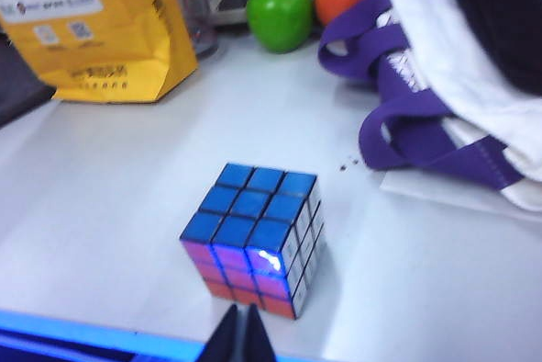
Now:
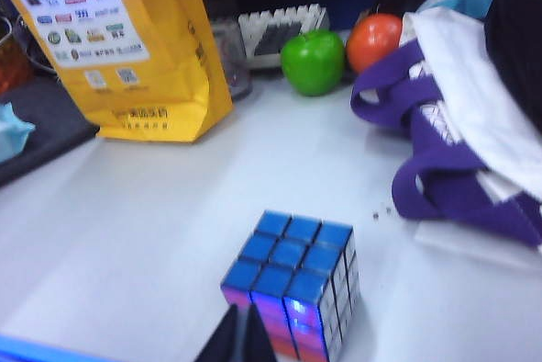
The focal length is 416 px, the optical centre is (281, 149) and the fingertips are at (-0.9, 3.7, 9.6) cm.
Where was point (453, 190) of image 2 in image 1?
[419, 137]
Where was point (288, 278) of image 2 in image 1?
[250, 228]
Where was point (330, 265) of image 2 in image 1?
[293, 213]
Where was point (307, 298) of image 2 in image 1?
[270, 246]
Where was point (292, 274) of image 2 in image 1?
[254, 224]
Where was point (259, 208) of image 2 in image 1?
[222, 162]
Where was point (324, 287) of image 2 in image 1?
[287, 234]
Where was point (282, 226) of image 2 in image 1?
[244, 177]
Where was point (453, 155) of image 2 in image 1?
[419, 102]
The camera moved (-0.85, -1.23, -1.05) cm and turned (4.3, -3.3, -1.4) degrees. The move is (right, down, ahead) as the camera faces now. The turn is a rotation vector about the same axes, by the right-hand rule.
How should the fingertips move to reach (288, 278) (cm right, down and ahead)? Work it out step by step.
In image 1: (250, 228)
Lens distortion: small
Corrected for the turn = (250, 228) rotated by (-4.3, 3.3, 1.4) degrees = (271, 260)
Parallax in y = 260 - 278 = -18 px
Pixels from centre = 260 - 149 = 111 px
Depth = (focal length × move down - pixels from centre × move ahead) / parallax = (416 × (-1.23) - 111 × (-1.05)) / (-18) = (-511.68 - (-116.55)) / (-18) = -395.13 / (-18) = 22.0 cm
Right of the camera = (x - centre x) × depth / focal length = (288 - 281) × 22.0 / 416 = 0.4 cm
Down from the camera = (y - centre y) × depth / focal length = (278 - 149) × 22.0 / 416 = 6.8 cm
From the fingertips = (right, down, depth) - fingertips = (0.4, 6.8, 22.0) - (-0.9, 3.7, 9.6) = (1.3, 3.1, 12.4) cm
If I closed now, would that point be between the fingertips? no
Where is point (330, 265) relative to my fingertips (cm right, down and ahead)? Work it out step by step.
In image 1: (293, 213)
Lens distortion: small
Corrected for the turn = (293, 213) rotated by (-4.3, 3.3, 1.4) degrees = (315, 246)
Parallax in y = 246 - 265 = -19 px
Pixels from centre = 246 - 149 = 97 px
Depth = (focal length × move down - pixels from centre × move ahead) / parallax = (416 × (-1.23) - 97 × (-1.05)) / (-19) = (-511.68 - (-101.85)) / (-19) = -409.83 / (-19) = 21.6 cm
Right of the camera = (x - centre x) × depth / focal length = (330 - 281) × 21.6 / 416 = 2.5 cm
Down from the camera = (y - centre y) × depth / focal length = (265 - 149) × 21.6 / 416 = 6.0 cm
From the fingertips = (right, down, depth) - fingertips = (2.5, 6.0, 21.6) - (-0.9, 3.7, 9.6) = (3.4, 2.3, 12.0) cm
If I closed now, would that point be between the fingertips? no
